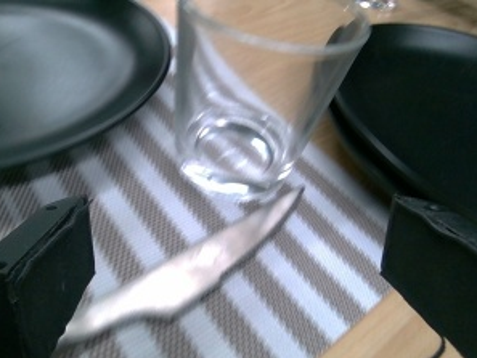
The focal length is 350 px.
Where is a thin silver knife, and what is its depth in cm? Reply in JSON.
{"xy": [188, 268], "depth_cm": 14.7}
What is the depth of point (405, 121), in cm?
21.9
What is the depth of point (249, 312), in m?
0.140
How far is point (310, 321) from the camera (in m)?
0.141
